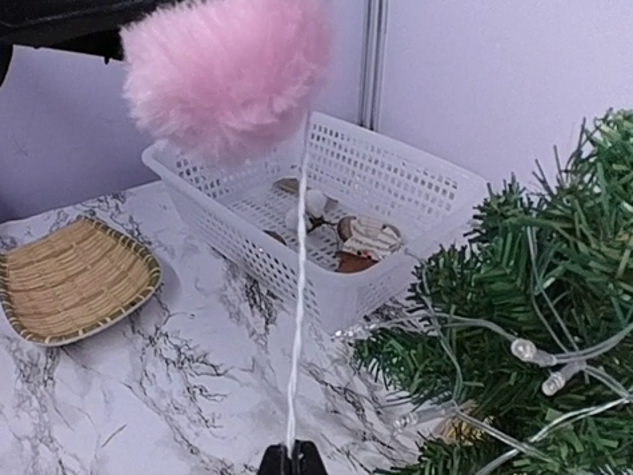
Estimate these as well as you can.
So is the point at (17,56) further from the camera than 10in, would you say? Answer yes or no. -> yes
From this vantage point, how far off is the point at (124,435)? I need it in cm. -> 32.4cm or so.
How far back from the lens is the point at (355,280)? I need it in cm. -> It's about 34.6cm away.
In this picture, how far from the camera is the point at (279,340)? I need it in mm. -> 426mm from the camera.
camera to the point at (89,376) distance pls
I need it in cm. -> Roughly 36.8cm.
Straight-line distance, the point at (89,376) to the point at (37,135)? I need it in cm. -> roughly 41.6cm
